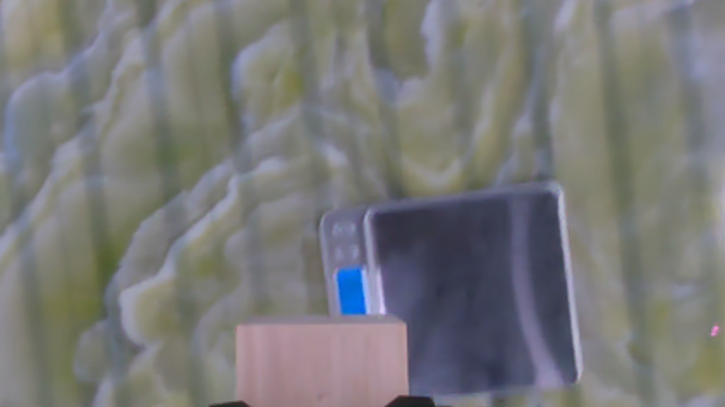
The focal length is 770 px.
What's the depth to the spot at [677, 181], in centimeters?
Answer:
around 43 centimeters
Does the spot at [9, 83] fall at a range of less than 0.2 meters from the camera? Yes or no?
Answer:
no
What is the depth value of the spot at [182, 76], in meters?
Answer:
around 0.41 meters
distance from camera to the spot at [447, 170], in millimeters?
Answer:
around 420 millimeters
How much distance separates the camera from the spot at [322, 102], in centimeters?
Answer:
around 42 centimeters
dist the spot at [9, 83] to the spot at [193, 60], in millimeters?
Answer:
around 98 millimeters
